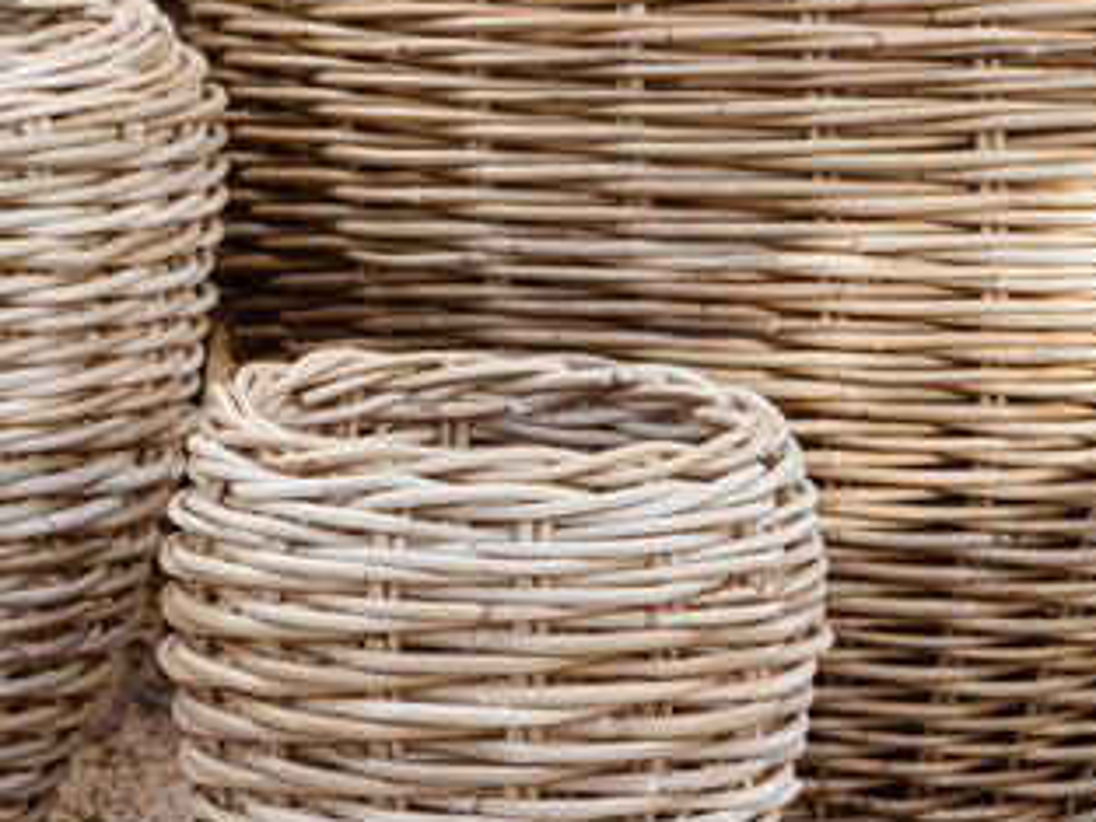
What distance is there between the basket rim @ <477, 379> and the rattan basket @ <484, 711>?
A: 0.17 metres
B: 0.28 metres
B
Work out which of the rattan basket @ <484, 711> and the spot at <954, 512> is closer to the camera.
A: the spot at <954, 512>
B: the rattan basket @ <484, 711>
B
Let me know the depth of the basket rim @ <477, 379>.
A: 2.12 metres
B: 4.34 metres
A
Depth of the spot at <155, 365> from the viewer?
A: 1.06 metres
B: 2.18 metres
B
